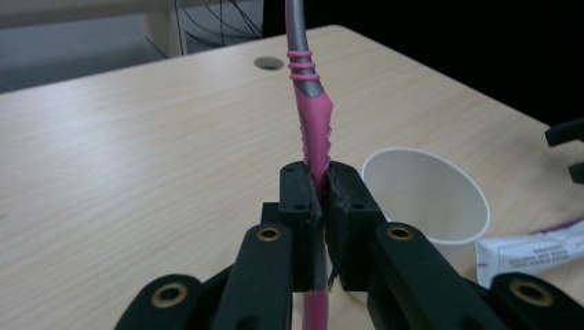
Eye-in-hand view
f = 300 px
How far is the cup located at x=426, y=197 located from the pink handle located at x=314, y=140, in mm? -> approx. 153 millimetres
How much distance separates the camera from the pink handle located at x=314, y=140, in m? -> approx. 0.092 metres
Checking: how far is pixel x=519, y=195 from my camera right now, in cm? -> approx. 32.2 centimetres
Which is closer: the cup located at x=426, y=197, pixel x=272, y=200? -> the cup located at x=426, y=197
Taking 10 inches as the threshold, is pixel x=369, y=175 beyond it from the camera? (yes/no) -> no
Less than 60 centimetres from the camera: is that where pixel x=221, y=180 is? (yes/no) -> yes
